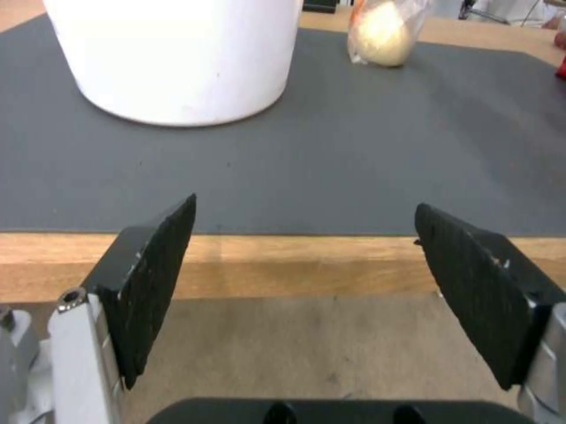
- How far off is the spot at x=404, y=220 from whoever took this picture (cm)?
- Approximately 17.3 cm.
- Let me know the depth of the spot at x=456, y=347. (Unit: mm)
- Approximately 1024 mm.
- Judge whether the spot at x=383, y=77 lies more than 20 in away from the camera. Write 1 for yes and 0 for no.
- 0
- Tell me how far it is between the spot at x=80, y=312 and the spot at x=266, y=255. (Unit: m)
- Approximately 0.087 m.
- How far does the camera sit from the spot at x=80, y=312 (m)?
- Approximately 0.070 m.
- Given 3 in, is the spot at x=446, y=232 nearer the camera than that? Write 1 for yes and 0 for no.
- 0
